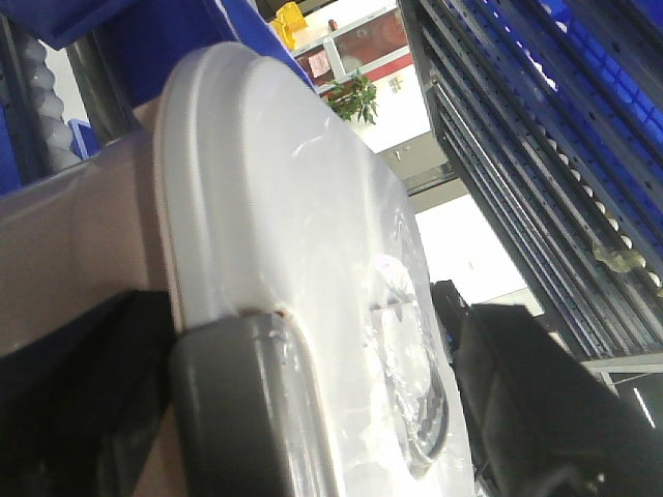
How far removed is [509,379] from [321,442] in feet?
0.139

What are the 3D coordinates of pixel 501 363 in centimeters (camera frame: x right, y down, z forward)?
(3.1, 2.4, 8.9)

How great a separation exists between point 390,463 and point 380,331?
3.7 cm

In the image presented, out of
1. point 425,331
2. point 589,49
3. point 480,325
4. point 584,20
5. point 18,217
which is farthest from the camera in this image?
point 589,49

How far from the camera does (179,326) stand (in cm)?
9.8

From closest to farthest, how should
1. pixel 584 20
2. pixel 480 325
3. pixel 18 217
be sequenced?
1. pixel 480 325
2. pixel 18 217
3. pixel 584 20

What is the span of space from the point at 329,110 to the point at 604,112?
2.076 feet

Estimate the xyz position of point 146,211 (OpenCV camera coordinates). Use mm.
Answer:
(-42, -3, 120)

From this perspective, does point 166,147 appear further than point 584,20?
No

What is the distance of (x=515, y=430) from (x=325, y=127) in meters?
0.112

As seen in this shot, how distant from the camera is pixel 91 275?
124 mm

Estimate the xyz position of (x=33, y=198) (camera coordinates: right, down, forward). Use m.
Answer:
(-0.082, -0.007, 0.145)

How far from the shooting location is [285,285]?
0.112m

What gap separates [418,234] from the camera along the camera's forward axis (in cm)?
25.4

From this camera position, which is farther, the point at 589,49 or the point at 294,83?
the point at 589,49

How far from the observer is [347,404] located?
12.2cm

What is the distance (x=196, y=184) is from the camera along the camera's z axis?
10.7 cm

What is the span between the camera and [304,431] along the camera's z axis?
0.326ft

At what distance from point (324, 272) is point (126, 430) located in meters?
0.062

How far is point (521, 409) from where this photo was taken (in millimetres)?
79

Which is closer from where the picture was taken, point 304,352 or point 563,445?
point 563,445

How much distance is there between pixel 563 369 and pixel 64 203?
12.2cm

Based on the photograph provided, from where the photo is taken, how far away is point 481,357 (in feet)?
0.321
